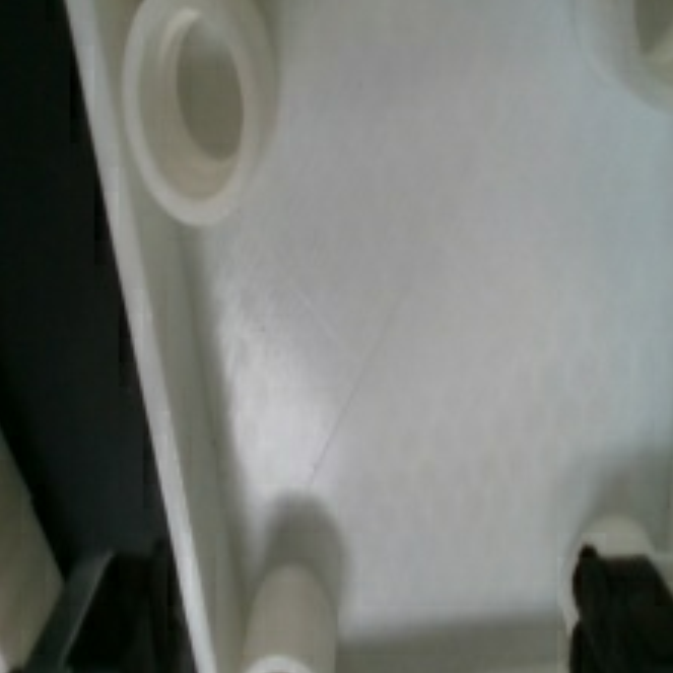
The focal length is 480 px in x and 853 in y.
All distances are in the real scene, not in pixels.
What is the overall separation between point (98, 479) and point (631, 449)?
18.7 cm

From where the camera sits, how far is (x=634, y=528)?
0.163 meters

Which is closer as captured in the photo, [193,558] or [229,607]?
[193,558]

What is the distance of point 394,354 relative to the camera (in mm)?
158

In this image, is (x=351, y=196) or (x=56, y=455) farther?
(x=56, y=455)

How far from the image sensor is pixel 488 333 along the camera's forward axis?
0.505 ft

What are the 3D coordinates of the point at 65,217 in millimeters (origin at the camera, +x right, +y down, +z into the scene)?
(-87, -21, 156)

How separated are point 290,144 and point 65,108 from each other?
6.9 cm

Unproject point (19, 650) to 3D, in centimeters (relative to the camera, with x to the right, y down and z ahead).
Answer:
(-10.8, 6.0, 16.6)

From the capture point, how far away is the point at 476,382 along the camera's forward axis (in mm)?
158

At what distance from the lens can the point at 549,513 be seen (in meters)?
0.168

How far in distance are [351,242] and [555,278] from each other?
6.4 centimetres

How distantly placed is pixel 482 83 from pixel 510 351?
0.161 ft

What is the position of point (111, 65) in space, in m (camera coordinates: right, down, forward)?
(-0.055, -0.037, 0.119)

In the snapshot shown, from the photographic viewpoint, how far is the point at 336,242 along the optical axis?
15.0 cm

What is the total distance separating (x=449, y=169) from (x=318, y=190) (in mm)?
39

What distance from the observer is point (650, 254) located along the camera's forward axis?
5.72 inches

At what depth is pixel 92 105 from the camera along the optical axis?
118mm

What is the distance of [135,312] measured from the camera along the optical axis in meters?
0.128

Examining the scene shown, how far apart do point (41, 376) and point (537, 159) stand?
0.169m
